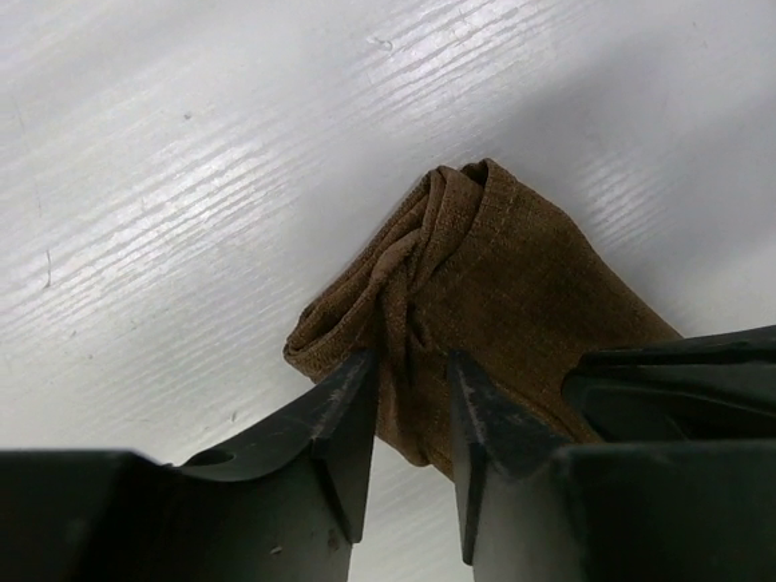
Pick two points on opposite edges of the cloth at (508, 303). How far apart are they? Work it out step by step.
Physical size ≈ 9.1 cm
Endpoints: (392, 445), (575, 223)
Size in the image = √((575 - 392)² + (445 - 223)²) = 288 px
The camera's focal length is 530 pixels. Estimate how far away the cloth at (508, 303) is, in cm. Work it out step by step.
Depth = focal length × physical size / size in the image = 530 × 9.1 / 288 = 16.7 cm
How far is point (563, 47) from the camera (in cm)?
16.5
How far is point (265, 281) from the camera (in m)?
0.170
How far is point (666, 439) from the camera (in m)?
0.123
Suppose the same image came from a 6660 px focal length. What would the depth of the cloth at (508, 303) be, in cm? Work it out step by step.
Depth = focal length × physical size / size in the image = 6660 × 9.1 / 288 = 210.4 cm
